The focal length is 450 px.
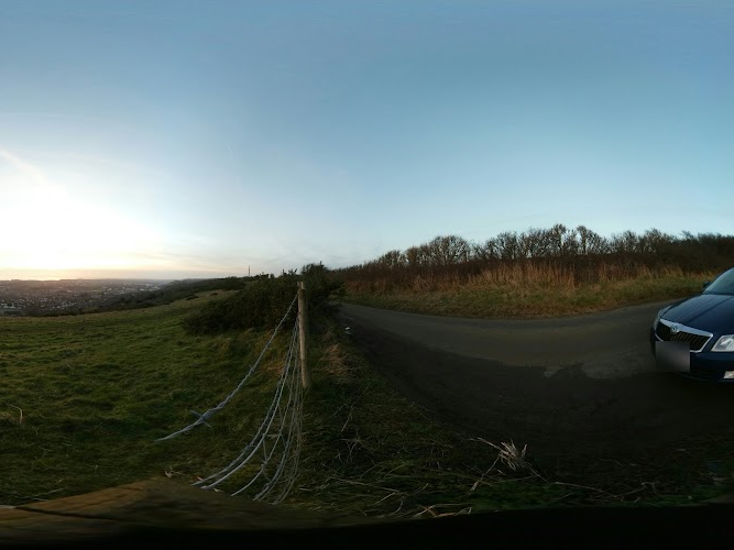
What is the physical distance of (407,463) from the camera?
4116 millimetres

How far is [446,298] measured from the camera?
14664 millimetres

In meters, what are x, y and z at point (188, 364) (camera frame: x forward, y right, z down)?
(8.40, -2.97, 1.55)

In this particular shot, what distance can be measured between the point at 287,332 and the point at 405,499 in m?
6.10

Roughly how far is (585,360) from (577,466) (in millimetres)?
3622

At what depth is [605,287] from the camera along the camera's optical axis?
12.4m

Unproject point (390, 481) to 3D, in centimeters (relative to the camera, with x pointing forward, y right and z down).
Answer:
(390, 22, 178)

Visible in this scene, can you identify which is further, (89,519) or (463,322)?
(463,322)

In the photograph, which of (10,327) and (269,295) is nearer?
(10,327)

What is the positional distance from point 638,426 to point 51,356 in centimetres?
836

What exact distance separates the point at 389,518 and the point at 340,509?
2526mm

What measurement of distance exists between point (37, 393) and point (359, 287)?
15.1 metres

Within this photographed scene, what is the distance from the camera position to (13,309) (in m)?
7.69

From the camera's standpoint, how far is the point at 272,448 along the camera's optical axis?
16.3ft

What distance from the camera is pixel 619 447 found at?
4111mm

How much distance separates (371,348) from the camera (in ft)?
28.9

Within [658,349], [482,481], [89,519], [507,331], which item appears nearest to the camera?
[89,519]

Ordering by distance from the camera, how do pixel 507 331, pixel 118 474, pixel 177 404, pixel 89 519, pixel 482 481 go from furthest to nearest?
pixel 507 331 > pixel 177 404 > pixel 118 474 > pixel 482 481 > pixel 89 519

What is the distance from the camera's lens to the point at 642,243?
45.3 ft

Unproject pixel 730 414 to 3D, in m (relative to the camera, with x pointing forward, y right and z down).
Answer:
(4.49, 4.09, 1.58)

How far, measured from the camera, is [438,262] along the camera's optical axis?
20.7 metres

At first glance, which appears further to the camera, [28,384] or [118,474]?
[28,384]

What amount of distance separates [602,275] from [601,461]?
10.8m
